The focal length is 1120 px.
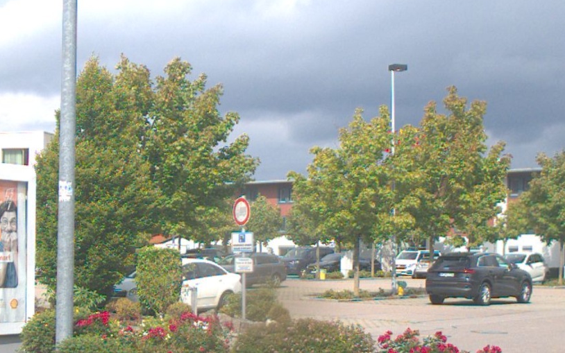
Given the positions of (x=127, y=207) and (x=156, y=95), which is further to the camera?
(x=156, y=95)

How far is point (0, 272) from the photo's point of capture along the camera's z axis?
13.2m

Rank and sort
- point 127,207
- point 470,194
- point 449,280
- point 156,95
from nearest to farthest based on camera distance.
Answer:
point 127,207 < point 156,95 < point 449,280 < point 470,194

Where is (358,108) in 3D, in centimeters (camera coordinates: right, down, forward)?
(256, -222, 3943)

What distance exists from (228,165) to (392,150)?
1407 cm

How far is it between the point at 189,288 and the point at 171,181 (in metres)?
5.15

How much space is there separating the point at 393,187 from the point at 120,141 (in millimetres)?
17677

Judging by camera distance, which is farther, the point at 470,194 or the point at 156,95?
the point at 470,194

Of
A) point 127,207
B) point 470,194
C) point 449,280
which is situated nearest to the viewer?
point 127,207

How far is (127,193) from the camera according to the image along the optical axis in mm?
26326

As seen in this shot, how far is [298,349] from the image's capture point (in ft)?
33.7

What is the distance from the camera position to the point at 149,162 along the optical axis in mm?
29425

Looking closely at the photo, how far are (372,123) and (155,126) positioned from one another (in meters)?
11.1

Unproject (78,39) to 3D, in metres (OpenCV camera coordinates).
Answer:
(-2.21, -1.42, 12.09)

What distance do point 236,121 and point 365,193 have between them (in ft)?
26.8

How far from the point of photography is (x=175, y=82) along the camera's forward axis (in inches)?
1307

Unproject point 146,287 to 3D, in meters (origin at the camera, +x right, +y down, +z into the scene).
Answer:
(-3.01, 2.35, 24.75)

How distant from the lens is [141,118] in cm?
3124

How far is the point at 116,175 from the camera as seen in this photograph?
2621 cm

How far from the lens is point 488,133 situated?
44404 mm

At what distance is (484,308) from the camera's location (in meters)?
34.2

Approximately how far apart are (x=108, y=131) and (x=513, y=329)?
1030cm

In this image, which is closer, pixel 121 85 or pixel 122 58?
pixel 121 85
